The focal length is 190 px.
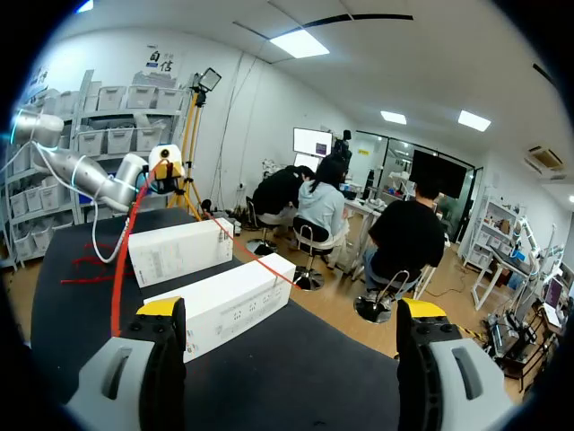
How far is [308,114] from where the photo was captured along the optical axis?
356.4 centimetres

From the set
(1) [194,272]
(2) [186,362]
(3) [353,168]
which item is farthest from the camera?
(3) [353,168]

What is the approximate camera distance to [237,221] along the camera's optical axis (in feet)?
7.810

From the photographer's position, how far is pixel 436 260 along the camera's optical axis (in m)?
0.992

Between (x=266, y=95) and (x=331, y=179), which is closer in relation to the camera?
(x=331, y=179)

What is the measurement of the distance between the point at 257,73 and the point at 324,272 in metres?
3.054

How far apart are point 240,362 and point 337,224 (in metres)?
1.254

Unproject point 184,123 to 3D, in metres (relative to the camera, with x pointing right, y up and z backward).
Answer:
(-1.231, 1.098, -1.714)

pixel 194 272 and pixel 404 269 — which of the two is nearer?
pixel 194 272

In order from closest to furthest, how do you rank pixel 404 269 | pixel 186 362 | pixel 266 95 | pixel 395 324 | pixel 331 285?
pixel 186 362
pixel 404 269
pixel 395 324
pixel 331 285
pixel 266 95

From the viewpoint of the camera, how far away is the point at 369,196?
4208 millimetres

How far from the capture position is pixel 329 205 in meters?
1.310

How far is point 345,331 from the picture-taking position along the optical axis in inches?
47.57

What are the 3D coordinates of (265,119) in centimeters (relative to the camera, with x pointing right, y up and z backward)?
(-44.7, 166.7, -284.8)

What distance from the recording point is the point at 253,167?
3045mm

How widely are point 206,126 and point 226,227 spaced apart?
2.294 metres

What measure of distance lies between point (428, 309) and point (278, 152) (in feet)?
11.622

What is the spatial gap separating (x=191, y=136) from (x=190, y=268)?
84.91 inches

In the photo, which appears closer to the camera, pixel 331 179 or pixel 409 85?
pixel 331 179

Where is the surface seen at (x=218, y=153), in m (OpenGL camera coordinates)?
(-1.042, 0.941, -2.438)

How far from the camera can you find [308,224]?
1.390 metres

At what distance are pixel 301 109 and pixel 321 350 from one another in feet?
13.013

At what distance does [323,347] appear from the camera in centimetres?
29.9
